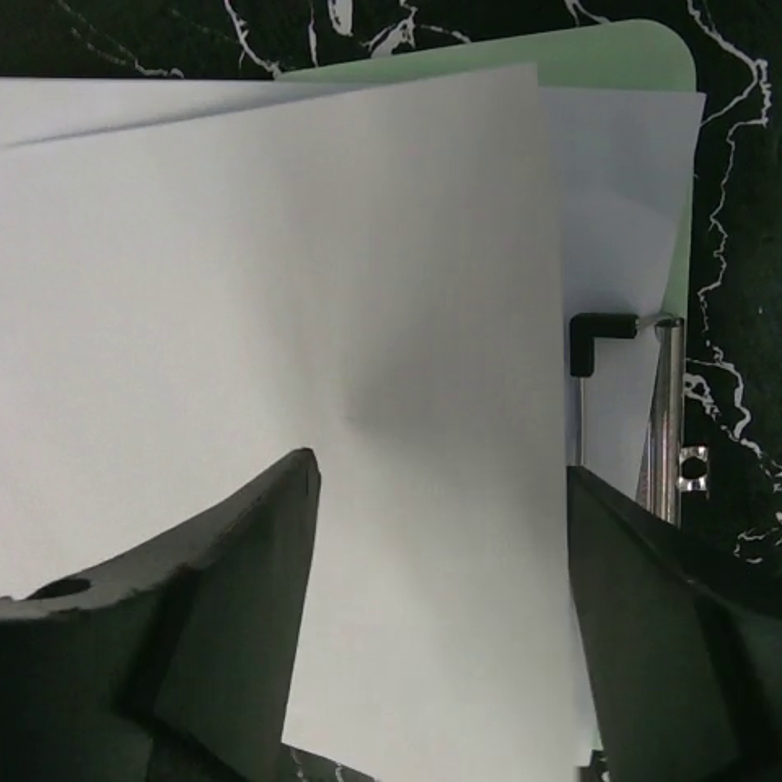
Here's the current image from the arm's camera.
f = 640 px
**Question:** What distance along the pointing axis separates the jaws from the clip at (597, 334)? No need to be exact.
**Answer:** 0.03 m more.

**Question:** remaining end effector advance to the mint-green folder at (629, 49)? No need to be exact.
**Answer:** Estimated 0.06 m.

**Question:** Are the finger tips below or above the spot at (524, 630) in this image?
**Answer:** The finger tips appear above the spot at (524, 630) in the image.

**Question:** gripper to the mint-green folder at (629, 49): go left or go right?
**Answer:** Right, I think.

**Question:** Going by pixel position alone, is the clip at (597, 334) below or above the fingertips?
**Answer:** In the shot, the clip at (597, 334) is above the fingertips.

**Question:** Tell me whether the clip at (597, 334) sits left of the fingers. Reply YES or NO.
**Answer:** NO

